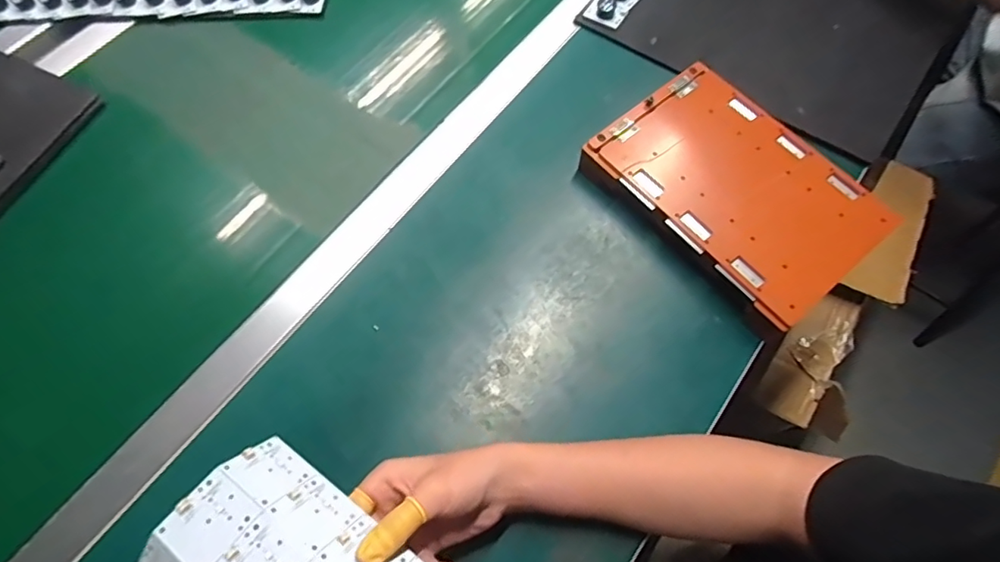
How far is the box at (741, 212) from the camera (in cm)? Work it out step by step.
Endpoints: (638, 103), (843, 277)
Actual span ≈ 26.2 cm
Apparent span = √((843 − 638)² + (277 − 103)²) = 269 px
Focal length ≈ 540 px
Depth = focal length × actual span ÷ apparent span = 540 × 26.2 ÷ 269 = 52.6 cm
